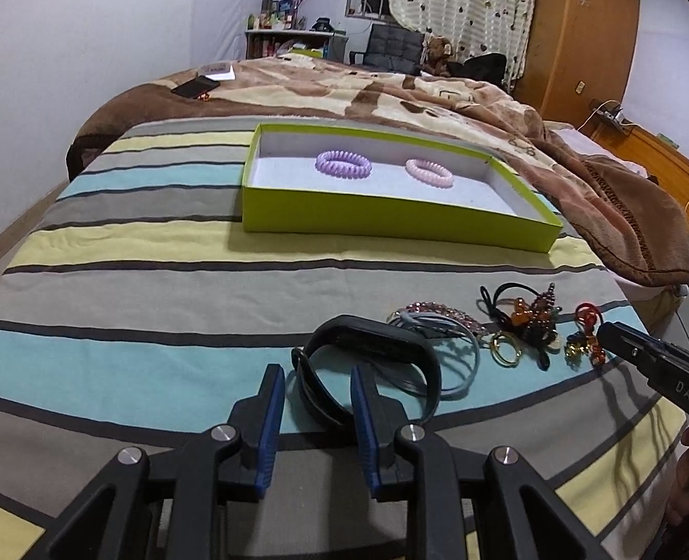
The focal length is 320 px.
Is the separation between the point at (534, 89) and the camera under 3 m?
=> Yep.
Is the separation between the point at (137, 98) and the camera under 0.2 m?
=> Nope.
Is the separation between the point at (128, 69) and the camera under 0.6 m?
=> Nope.
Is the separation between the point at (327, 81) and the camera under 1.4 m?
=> Yep.
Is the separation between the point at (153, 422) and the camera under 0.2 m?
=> Yep.
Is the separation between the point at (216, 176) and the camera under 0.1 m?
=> Nope.
